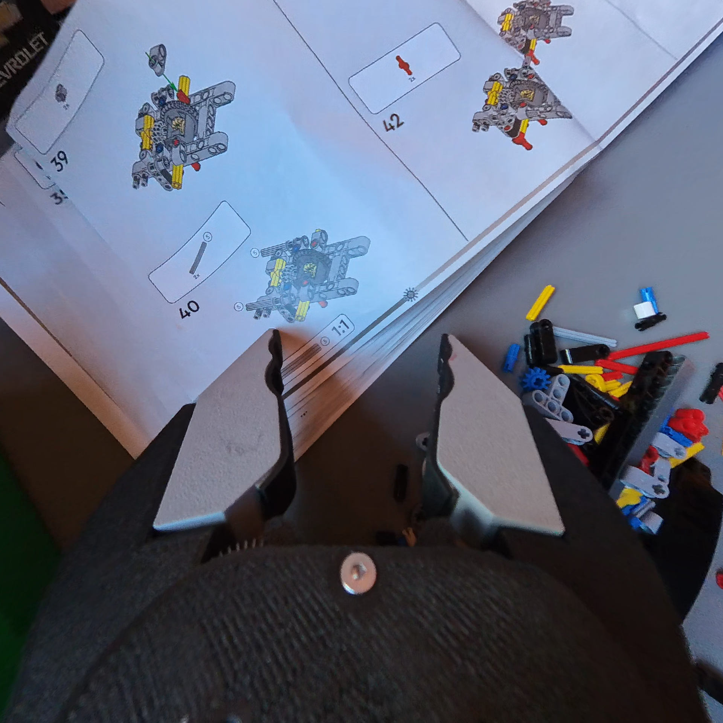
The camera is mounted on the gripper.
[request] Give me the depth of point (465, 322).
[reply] 0.163 metres.
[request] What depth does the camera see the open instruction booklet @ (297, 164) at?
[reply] 0.150 metres.
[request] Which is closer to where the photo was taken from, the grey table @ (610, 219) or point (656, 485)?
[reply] Point (656, 485).
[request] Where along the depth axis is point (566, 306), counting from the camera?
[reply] 0.169 metres.
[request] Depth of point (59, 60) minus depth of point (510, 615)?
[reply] 0.110 metres.
